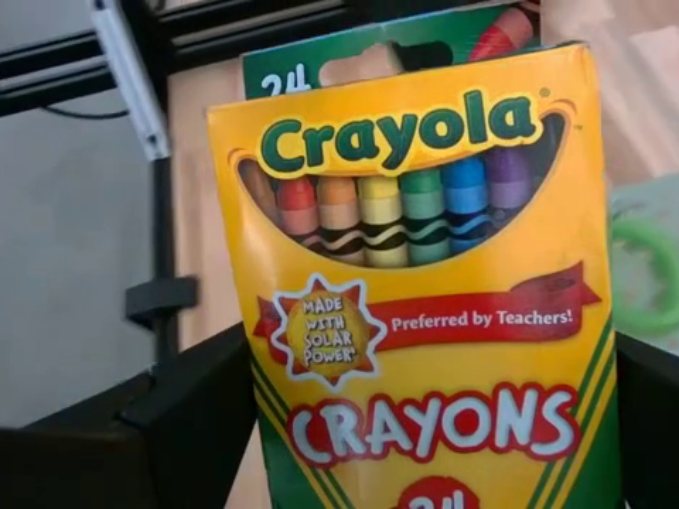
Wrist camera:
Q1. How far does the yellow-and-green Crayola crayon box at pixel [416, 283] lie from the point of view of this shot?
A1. 7.8 centimetres

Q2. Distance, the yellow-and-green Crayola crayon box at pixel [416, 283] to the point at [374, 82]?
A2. 3.5 centimetres

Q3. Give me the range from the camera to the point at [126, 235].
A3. 149.6 centimetres

